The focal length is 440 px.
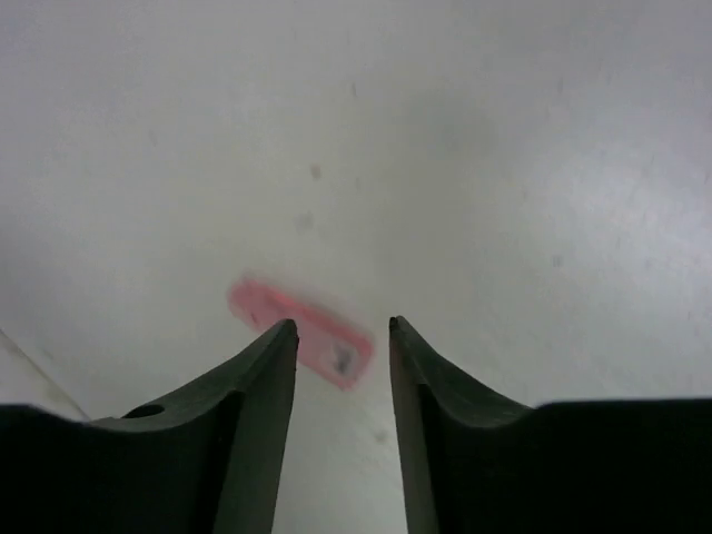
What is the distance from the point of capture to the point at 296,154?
0.241m

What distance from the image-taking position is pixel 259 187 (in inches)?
9.71

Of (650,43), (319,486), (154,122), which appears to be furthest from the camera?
(154,122)

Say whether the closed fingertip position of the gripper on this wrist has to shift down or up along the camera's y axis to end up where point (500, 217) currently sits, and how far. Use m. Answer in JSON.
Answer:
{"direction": "up", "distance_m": 0.045}

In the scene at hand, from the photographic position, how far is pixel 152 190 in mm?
264

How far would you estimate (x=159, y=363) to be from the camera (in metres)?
0.261

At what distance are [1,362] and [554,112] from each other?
367 mm

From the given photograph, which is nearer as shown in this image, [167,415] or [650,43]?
[167,415]

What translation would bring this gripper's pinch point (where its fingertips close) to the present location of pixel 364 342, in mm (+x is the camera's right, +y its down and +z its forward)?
(8, 18, 79)

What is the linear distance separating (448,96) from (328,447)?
0.634ft

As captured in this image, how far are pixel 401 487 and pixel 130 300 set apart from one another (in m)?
0.191

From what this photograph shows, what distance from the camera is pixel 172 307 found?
0.259 meters

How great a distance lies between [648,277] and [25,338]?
36.6 centimetres

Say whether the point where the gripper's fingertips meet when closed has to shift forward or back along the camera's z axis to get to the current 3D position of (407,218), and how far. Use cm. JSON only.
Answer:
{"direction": "forward", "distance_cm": 7.7}

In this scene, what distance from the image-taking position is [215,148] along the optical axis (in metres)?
0.254

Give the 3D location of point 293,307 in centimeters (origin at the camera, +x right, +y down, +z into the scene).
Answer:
(-3.5, 2.0, 24.0)

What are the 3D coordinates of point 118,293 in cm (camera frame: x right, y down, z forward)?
(-14.8, 1.4, 26.9)

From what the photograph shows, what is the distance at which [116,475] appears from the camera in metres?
0.045

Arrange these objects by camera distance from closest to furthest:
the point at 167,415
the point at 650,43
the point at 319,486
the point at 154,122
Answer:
the point at 167,415
the point at 650,43
the point at 319,486
the point at 154,122

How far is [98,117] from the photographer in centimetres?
27.5

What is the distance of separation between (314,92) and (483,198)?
10.8 cm

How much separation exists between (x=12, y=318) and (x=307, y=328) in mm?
211

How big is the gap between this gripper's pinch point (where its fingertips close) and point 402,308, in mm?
81

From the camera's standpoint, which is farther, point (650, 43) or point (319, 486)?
point (319, 486)

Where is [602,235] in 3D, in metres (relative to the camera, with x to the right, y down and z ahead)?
(0.113, -0.016, 0.203)

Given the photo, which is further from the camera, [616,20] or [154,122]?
[154,122]

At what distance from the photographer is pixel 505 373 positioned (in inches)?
8.36
